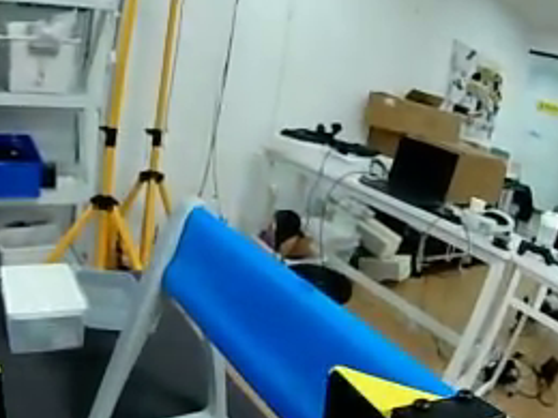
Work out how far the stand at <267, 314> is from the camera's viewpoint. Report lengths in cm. I'd estimate 25.8 centimetres.
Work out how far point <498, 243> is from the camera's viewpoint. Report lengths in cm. I'd estimate 158.3 centimetres.
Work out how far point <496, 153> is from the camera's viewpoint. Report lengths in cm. I'd estimate 489.3 centimetres.
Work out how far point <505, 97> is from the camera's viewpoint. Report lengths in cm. I'd estimate 483.4 centimetres.
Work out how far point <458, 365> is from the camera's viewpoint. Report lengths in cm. I'd estimate 167.7 centimetres.
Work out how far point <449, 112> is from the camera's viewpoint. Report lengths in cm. I'd estimate 362.0 centimetres.
